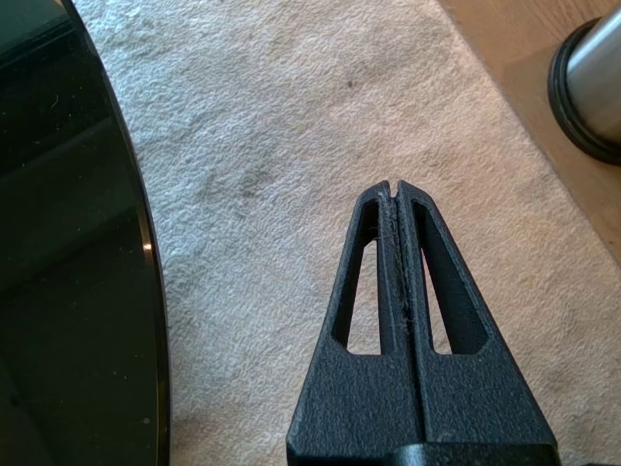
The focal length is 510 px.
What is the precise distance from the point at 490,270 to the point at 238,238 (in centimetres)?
35.3

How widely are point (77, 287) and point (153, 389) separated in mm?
59

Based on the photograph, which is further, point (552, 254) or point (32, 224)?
point (552, 254)

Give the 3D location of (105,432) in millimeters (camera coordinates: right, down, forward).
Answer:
(-89, 88, 231)

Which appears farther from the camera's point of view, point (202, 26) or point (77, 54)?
point (202, 26)

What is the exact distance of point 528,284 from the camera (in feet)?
2.247

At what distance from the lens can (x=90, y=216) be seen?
0.248 m

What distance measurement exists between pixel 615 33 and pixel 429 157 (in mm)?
278

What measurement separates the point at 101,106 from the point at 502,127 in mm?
611

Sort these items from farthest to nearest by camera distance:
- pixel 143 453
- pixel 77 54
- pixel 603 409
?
pixel 603 409 → pixel 77 54 → pixel 143 453

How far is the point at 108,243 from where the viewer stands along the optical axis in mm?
246

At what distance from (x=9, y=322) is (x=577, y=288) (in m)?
0.675

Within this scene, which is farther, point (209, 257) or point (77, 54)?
point (209, 257)

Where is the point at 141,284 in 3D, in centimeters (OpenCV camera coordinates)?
(-7.8, 2.4, 24.3)

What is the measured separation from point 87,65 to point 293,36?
54.3 cm

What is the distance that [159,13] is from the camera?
0.773 m

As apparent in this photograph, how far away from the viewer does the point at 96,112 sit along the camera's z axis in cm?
25.8

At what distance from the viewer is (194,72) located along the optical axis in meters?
0.755

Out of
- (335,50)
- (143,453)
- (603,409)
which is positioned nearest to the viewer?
(143,453)

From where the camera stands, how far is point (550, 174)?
2.327 ft

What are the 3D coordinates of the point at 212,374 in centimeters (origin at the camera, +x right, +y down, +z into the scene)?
(-12.7, 18.8, 68.6)

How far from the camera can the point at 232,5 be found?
2.523ft

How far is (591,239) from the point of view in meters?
0.691
